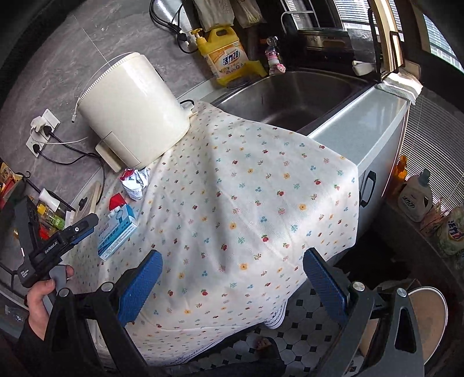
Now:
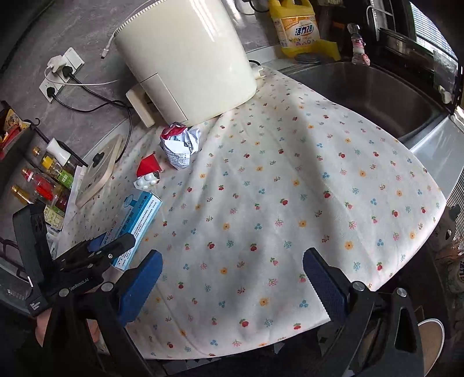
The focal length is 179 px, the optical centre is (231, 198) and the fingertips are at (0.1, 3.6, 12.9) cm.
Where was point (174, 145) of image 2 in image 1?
[129, 183]
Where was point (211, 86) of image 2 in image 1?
[151, 134]
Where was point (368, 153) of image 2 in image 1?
[258, 153]
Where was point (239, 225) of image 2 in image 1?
[168, 229]
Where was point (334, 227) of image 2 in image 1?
[222, 215]
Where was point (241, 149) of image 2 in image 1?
[174, 177]
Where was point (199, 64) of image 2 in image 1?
[139, 119]
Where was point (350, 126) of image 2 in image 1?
[248, 136]
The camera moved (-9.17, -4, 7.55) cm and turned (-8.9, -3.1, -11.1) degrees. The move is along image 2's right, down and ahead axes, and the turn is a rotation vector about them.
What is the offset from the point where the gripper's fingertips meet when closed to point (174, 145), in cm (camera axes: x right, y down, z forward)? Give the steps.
Same point in image 1: (129, 183)
Lens distortion: too large to triangulate
Depth by eye ~ 24.0 cm
Right of the camera ~ -8.3 cm
Down from the camera ~ -7.7 cm
Offset = (right, down, depth) - fingertips = (-8.3, -7.7, 24.0) - (0.1, 3.6, 12.9) = (-8.4, -11.3, 11.1) cm
If I closed now, would that point be between the fingertips? no
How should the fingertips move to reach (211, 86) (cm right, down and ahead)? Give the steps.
Same point in image 1: (151, 134)
Lens distortion: too large to triangulate
Depth by eye ~ 25.6 cm
Right of the camera ~ -3.4 cm
Down from the camera ~ -18.8 cm
Offset = (right, down, depth) - fingertips = (-3.4, -18.8, 25.6) - (0.1, 3.6, 12.9) = (-3.5, -22.4, 12.7) cm
If I closed now, would that point be between the fingertips? no
